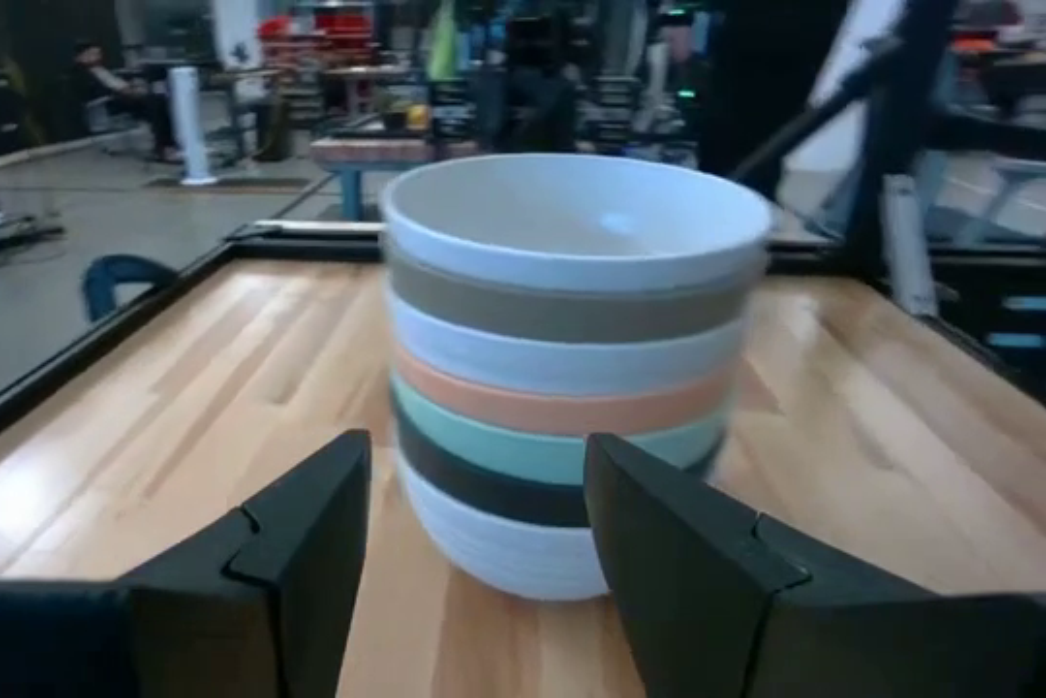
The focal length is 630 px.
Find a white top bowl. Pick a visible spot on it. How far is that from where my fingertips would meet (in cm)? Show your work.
Where the fingertips would meet: pixel (490, 464), depth ≈ 11.0 cm
White top bowl: pixel (537, 220), depth ≈ 31.4 cm
Ahead = object depth - fingertip depth = 31.4 - 11.0 = 20.4 cm
Right of the fingertips ≈ 4.3 cm
Down from the fingertips ≈ -8.6 cm
Total distance = sqrt(ahead^2 + right^2 + down^2) = sqrt(20.4^2 + 4.3^2 + (-8.6)^2) = 22.6 cm
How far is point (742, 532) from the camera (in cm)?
6.8
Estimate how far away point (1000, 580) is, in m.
0.303
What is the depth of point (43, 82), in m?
4.573
